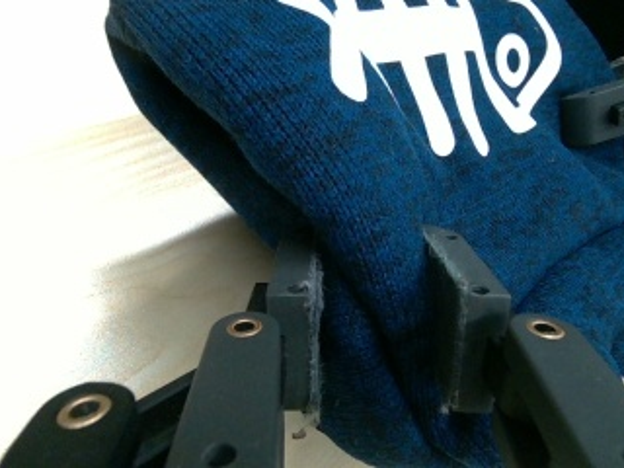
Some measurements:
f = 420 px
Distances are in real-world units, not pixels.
[INFO] spatial distance point <371, 406> to point <149, 277>: 4 inches.
[INFO] closer: point <381, 100> or point <149, 277>: Point <381, 100>.
[INFO] point <297, 348> distance from lens: 3 inches.
[INFO] proximity winner point <562, 100> vs point <371, 406>: Point <371, 406>.
[INFO] point <398, 139> z-depth: 4 inches.
[INFO] sensor-to-point <305, 371> distance: 3 inches.
